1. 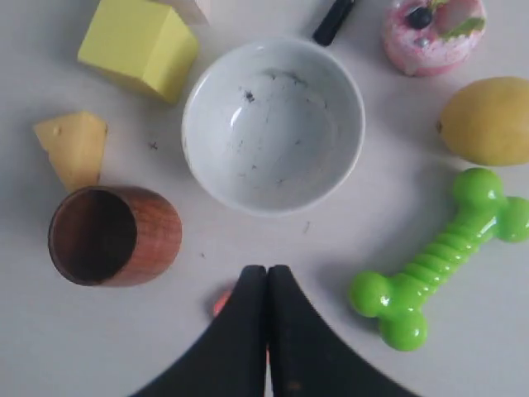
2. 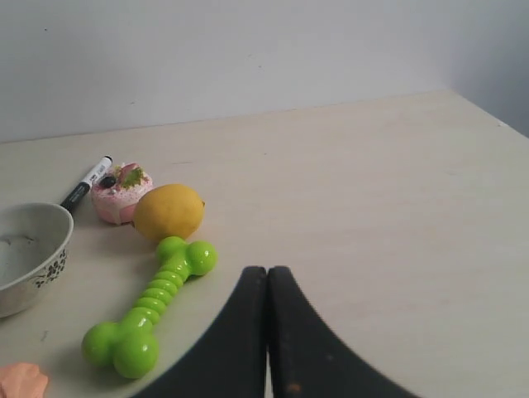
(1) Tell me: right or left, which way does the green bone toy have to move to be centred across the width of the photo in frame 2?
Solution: Right.
